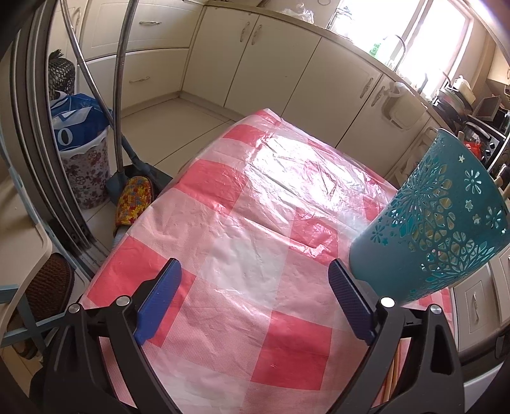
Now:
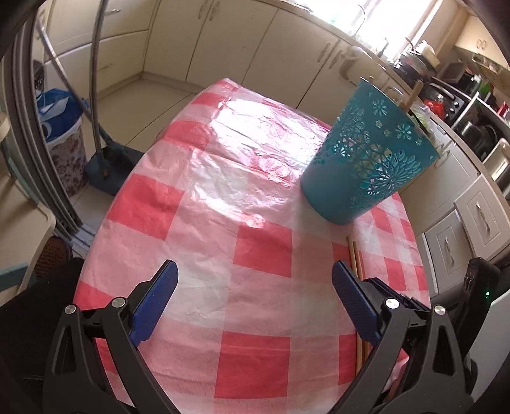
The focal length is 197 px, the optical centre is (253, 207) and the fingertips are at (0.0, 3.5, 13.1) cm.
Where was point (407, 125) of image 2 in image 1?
[498, 209]
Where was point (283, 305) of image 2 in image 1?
out of view
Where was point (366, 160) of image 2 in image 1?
[443, 252]
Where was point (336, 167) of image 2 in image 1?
[402, 253]
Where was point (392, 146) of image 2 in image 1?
[477, 235]
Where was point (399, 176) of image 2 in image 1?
[470, 268]
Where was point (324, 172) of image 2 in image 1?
[384, 255]
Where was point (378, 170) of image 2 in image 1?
[452, 264]
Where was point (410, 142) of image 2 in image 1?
[496, 231]
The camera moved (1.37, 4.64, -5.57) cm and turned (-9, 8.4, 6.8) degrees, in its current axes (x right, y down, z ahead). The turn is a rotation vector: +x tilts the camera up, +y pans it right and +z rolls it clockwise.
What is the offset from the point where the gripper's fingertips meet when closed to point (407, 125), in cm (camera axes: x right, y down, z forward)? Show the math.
Same point in image 1: (498, 209)
Lens distortion: too large to triangulate
Depth ≈ 12.0 cm
Right of the camera ≈ 13.3 cm
Down from the camera ≈ -7.1 cm
Offset = (right, down, depth) - fingertips = (13.3, -7.1, 12.0) - (0.0, 3.5, 13.1) = (13.3, -10.6, -1.1) cm
Between the fingers? no
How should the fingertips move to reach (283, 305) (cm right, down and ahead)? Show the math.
Same point in image 1: out of view, so can't triangulate
Depth ≈ 15.1 cm
Right of the camera ≈ 2.5 cm
Down from the camera ≈ 8.4 cm
Offset = (right, down, depth) - fingertips = (2.5, 8.4, 15.1) - (0.0, 3.5, 13.1) = (2.5, 4.9, 2.0) cm
Between the fingers? no
